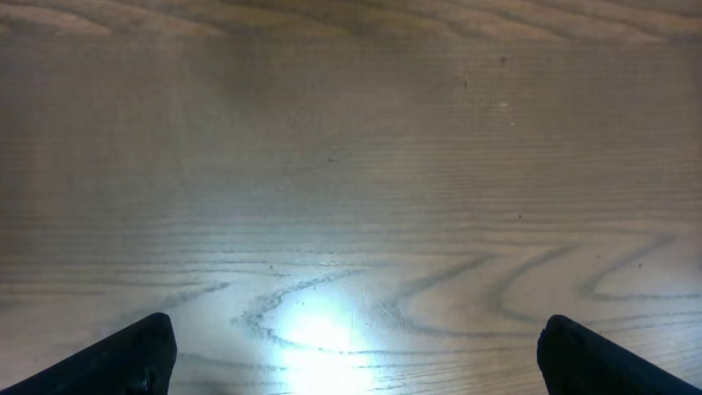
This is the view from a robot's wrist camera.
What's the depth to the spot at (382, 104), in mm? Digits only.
299
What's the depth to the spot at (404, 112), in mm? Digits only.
304
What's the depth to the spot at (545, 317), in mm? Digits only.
351
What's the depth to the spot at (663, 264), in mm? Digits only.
374
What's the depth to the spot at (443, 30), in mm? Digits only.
303
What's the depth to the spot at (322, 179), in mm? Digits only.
296
